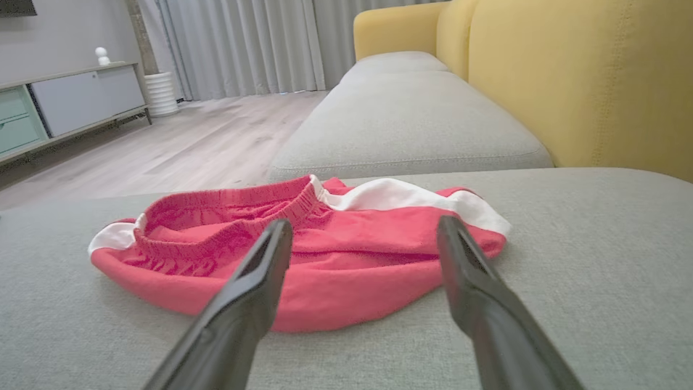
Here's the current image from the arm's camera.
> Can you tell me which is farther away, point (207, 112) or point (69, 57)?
point (207, 112)
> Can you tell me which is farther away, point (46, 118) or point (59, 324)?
point (46, 118)
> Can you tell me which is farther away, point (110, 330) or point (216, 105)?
point (216, 105)
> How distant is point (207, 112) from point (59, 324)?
3.22 meters
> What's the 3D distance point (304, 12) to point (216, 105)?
1.22 meters
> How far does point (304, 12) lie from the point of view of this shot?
3.44 meters
